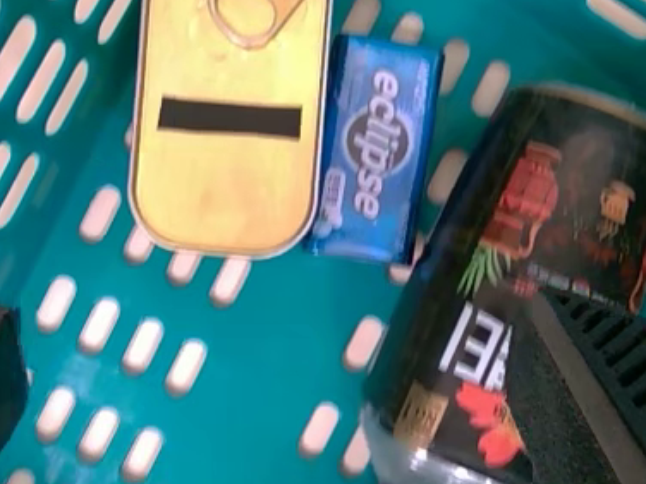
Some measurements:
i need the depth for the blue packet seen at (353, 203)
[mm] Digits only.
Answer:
231
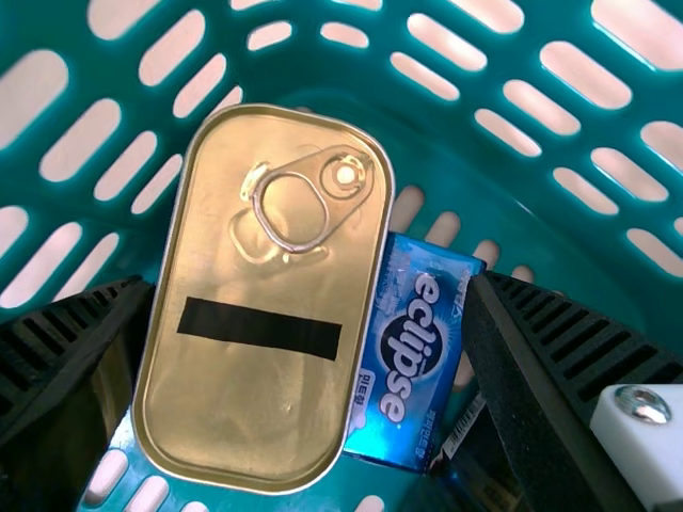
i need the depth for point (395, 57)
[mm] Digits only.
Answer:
136
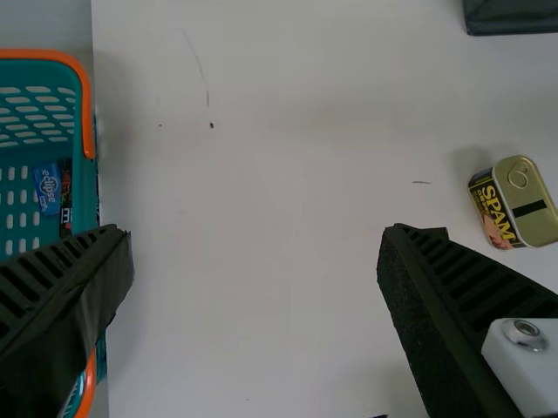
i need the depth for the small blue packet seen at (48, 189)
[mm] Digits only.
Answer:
471
